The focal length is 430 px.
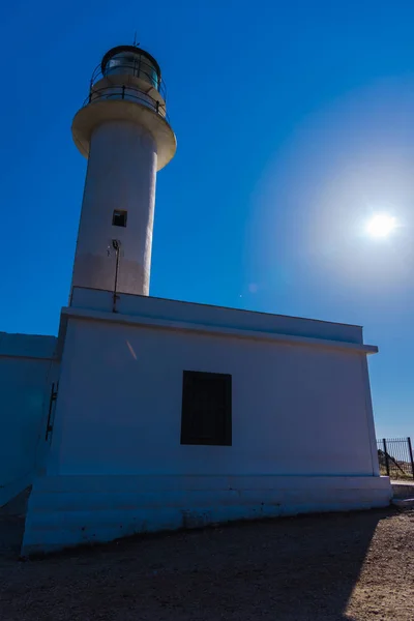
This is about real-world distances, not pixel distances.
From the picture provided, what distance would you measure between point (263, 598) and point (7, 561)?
3684mm

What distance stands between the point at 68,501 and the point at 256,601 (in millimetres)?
3451

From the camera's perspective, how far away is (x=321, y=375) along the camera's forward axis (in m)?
8.95

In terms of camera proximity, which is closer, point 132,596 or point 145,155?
point 132,596

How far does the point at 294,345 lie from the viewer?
8.93 meters

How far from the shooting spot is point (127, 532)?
673cm

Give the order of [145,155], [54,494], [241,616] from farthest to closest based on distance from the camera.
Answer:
1. [145,155]
2. [54,494]
3. [241,616]

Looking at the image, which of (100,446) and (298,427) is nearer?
(100,446)

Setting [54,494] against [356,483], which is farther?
[356,483]

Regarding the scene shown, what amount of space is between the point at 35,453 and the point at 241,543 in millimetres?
5903

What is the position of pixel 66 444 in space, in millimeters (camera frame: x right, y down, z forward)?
(-2245, 2146, 6918)

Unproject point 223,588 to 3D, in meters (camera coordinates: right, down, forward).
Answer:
(0.17, 2.95, 4.59)

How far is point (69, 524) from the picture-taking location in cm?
643

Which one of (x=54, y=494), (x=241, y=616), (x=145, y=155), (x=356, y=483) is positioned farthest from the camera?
(x=145, y=155)

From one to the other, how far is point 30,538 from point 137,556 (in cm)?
165

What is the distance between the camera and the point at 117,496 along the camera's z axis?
682 cm

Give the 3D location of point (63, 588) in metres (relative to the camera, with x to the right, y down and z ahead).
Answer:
(-1.56, 3.02, 4.70)

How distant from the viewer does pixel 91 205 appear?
11.5m

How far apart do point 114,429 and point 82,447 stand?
580mm

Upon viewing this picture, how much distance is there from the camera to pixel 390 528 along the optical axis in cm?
692

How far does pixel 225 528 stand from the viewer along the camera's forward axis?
6957mm

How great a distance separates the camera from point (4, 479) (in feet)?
31.9

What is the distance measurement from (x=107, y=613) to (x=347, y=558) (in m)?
3.06
